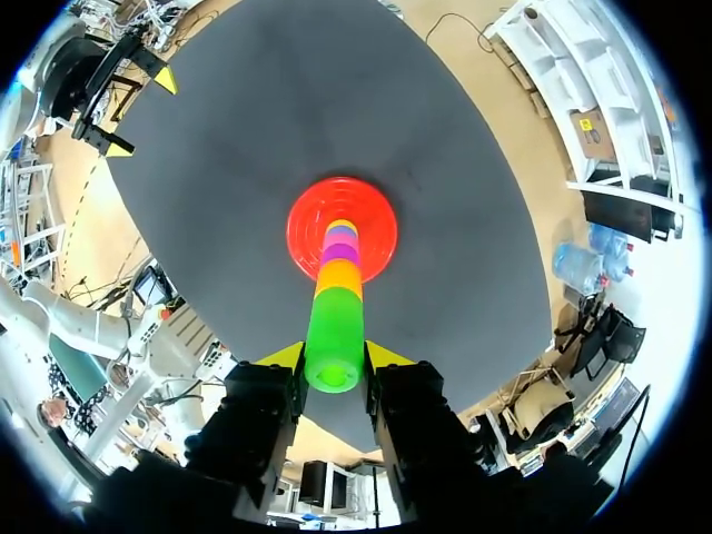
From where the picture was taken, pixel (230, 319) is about 42.4 centimeters away.
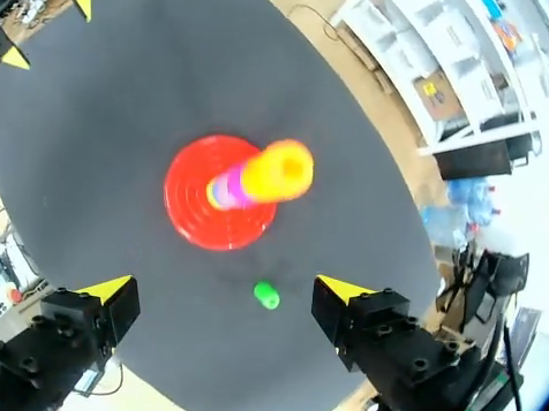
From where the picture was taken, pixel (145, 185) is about 32.7 centimeters away.
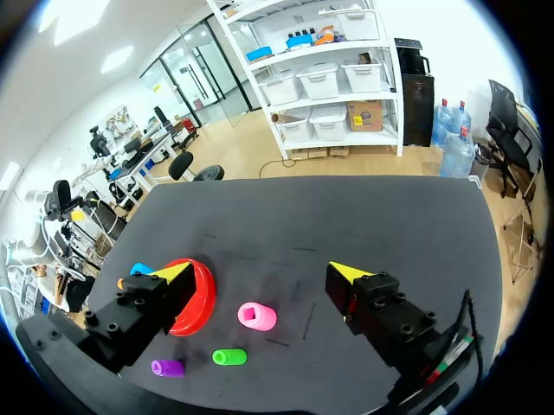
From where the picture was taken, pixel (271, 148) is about 209.0 centimeters away.
